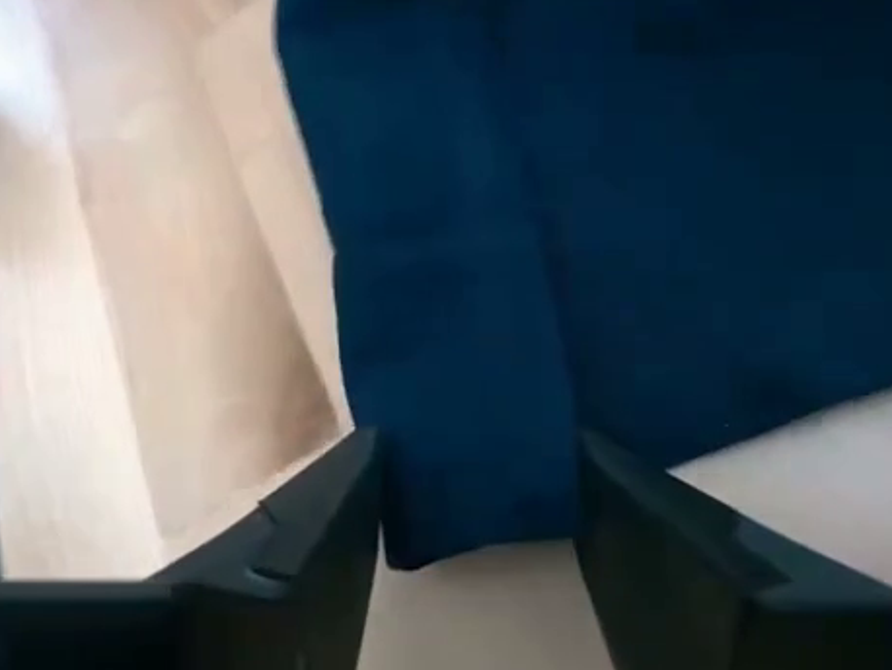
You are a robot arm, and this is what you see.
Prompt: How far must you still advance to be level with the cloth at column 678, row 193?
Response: 2.1 cm

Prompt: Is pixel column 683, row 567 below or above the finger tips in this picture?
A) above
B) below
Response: B

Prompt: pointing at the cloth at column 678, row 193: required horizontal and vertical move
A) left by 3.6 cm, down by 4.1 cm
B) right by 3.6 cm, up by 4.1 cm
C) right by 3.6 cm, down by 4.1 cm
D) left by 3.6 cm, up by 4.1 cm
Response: B

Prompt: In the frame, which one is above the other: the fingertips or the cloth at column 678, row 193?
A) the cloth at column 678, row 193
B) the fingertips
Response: A

